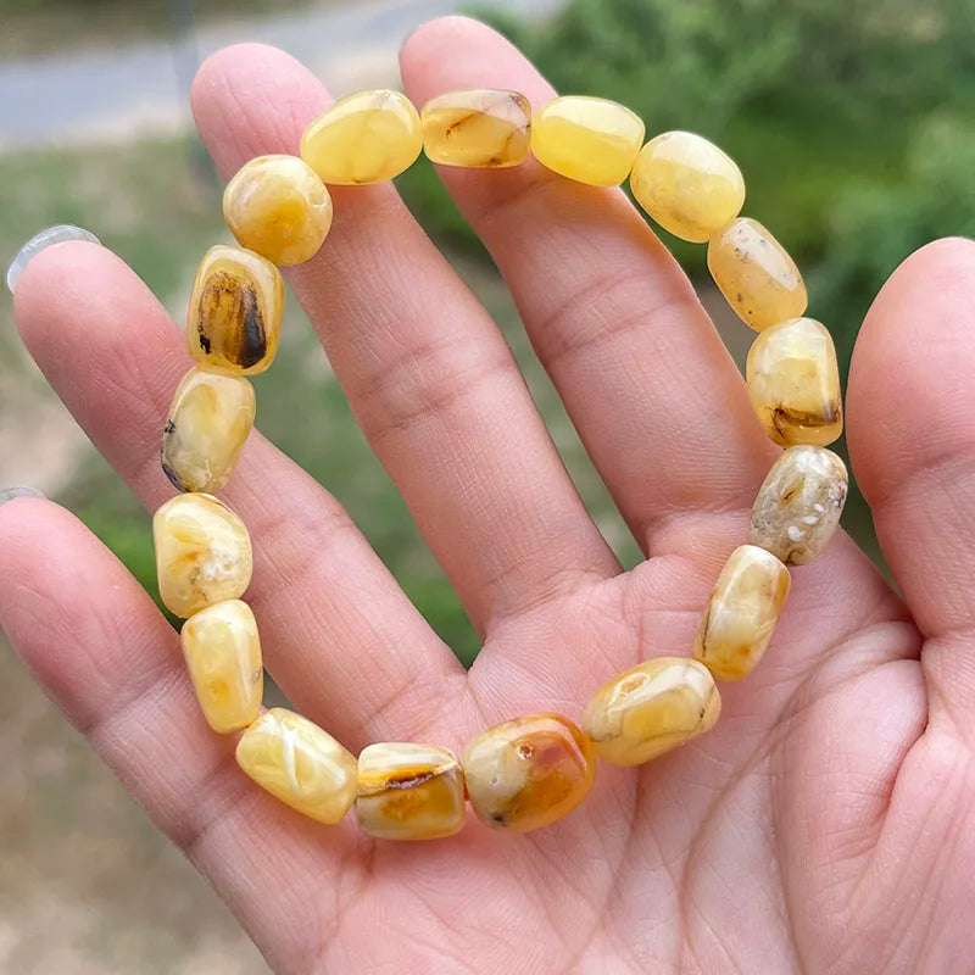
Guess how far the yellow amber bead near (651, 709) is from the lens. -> 17.5 cm.
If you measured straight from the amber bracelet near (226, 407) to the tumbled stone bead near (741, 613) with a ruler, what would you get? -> 5.7 cm.
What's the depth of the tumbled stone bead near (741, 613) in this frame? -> 17.5 cm.
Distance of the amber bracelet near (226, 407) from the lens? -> 18.5 cm.
